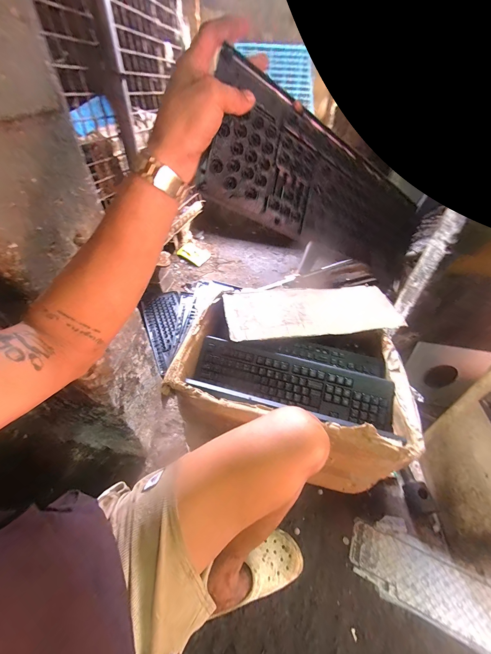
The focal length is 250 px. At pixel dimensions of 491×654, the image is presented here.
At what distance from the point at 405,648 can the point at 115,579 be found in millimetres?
635

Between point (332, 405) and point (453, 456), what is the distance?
0.33 metres

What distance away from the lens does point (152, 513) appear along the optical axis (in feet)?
1.20

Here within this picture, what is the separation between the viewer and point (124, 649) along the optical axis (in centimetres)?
25.5

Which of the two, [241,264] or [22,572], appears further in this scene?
[241,264]

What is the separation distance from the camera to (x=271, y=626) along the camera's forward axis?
533 mm

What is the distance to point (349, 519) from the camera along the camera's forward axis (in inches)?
25.73

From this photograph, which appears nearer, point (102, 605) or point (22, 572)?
point (22, 572)

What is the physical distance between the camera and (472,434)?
547mm

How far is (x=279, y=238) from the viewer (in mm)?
1671

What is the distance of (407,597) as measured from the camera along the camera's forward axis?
22.13 inches

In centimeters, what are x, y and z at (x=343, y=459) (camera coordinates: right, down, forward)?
(18.9, 25.4, 48.7)

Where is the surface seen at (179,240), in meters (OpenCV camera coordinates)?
(-0.376, -0.492, 1.441)

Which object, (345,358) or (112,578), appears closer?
(112,578)

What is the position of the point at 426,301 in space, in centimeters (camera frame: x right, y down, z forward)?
(47.1, -6.7, 66.0)

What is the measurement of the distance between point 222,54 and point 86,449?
2.982ft

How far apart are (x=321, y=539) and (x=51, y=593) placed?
62.9cm

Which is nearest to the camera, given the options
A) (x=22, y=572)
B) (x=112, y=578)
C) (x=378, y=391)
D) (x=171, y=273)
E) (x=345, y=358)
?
(x=22, y=572)

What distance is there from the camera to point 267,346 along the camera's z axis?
0.60m

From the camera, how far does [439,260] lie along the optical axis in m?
0.59

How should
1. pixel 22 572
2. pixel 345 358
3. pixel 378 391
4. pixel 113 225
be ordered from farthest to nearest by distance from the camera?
1. pixel 345 358
2. pixel 378 391
3. pixel 113 225
4. pixel 22 572

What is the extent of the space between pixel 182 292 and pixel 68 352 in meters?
0.94

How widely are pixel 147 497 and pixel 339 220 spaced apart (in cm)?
51.0
